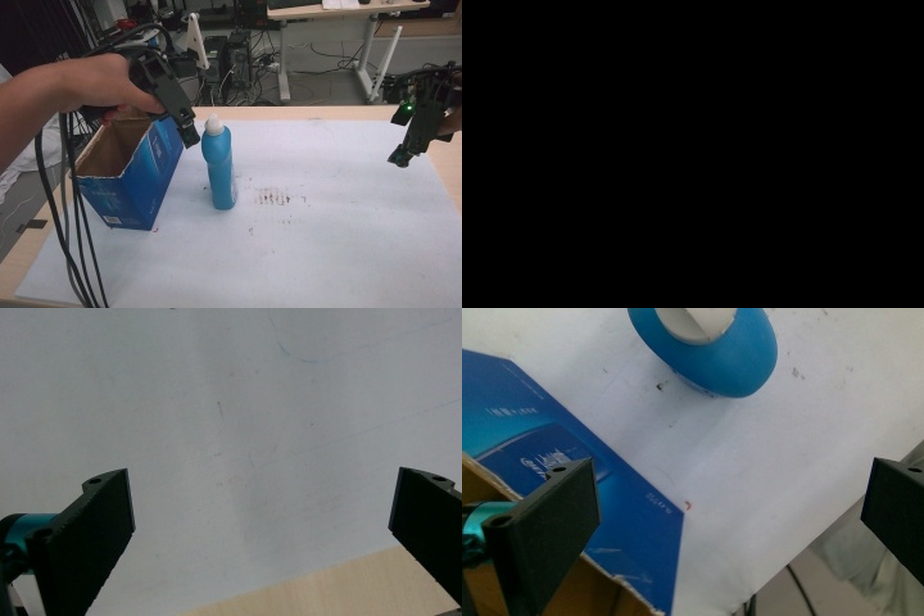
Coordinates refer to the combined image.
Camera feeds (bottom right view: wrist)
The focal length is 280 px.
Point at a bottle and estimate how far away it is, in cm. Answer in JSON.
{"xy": [710, 347], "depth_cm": 12.1}
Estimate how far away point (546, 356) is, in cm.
28.2
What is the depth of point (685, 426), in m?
0.302
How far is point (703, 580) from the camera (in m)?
0.345
